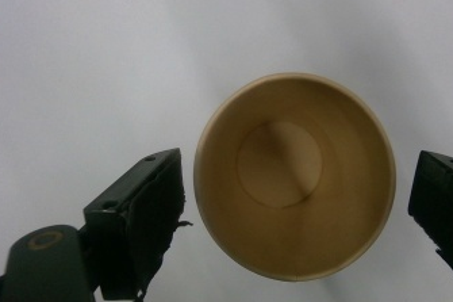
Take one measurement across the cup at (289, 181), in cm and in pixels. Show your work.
True span ≈ 7.3 cm
Edge pixels: (222, 248), (366, 105)
Span in the image = √((366 - 222)² + (248 - 105)²) = 203 px
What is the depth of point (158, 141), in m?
0.18
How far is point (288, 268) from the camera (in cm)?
9.3
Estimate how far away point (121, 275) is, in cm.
6.8
